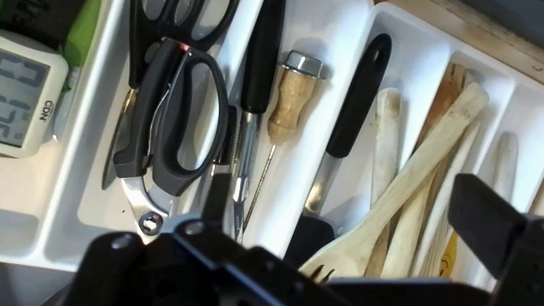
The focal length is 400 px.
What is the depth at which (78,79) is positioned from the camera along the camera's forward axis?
30.3 centimetres

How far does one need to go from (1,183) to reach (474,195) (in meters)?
0.322

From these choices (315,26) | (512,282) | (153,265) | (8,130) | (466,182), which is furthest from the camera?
(315,26)

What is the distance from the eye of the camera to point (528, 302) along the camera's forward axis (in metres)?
0.080

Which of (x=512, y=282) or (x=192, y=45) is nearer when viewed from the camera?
(x=512, y=282)

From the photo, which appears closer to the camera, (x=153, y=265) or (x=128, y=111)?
(x=153, y=265)

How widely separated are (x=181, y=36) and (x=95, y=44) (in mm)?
63

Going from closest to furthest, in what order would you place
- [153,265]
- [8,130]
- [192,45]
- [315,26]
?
[153,265] → [8,130] → [192,45] → [315,26]

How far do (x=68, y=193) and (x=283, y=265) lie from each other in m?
0.267

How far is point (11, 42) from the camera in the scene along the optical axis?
25.9cm

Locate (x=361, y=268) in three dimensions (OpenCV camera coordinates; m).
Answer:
(0.080, 0.105, 0.371)

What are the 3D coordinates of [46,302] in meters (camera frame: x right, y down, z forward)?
(-0.186, 0.123, 0.332)

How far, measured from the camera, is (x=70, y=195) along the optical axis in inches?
12.30

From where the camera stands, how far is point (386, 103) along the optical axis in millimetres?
378

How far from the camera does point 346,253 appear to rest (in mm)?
367

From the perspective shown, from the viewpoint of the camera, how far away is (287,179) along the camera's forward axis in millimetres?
369

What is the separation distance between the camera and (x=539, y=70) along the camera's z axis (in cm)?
38.5

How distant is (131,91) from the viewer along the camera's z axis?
0.310m

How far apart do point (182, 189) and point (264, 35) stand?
143 millimetres

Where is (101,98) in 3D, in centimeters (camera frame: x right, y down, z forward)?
(-12.9, -4.1, 30.3)

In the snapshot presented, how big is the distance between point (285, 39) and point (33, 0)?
19.2 centimetres

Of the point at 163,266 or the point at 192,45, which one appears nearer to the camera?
the point at 163,266

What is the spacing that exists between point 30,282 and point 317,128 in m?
0.268
